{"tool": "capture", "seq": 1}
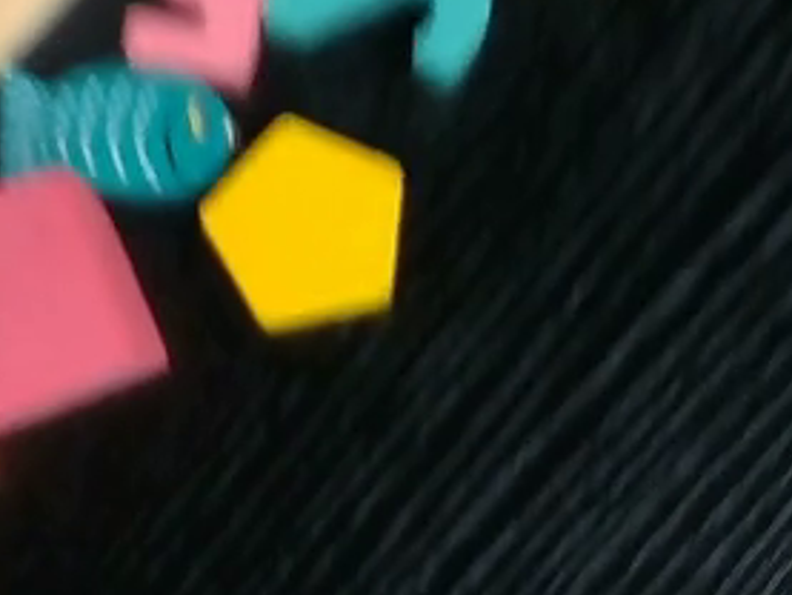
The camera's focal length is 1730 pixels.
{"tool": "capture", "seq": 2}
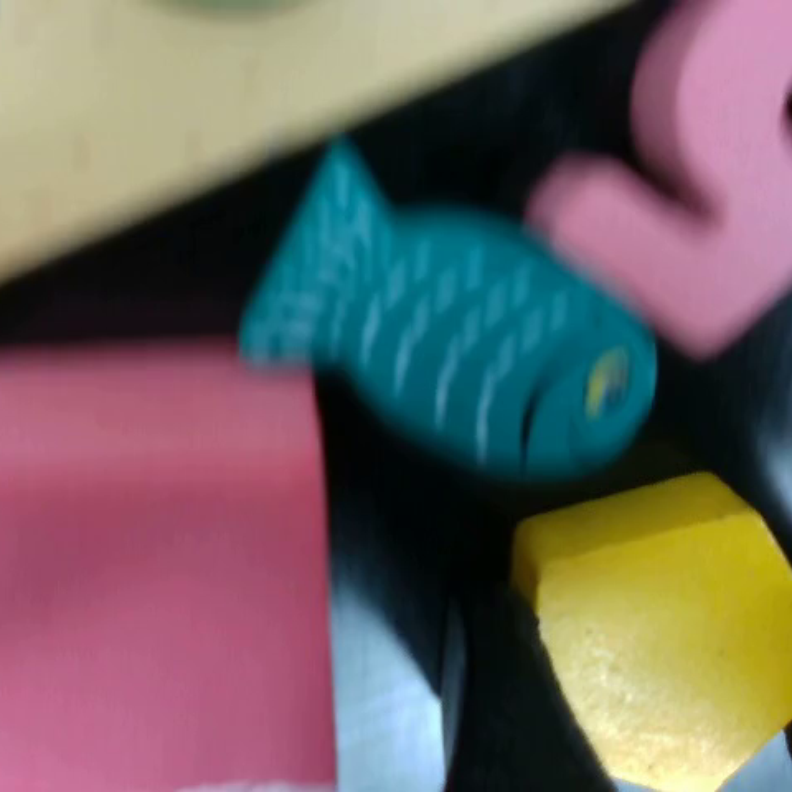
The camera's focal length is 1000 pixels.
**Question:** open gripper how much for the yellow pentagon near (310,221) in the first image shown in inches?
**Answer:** 1.3 in.

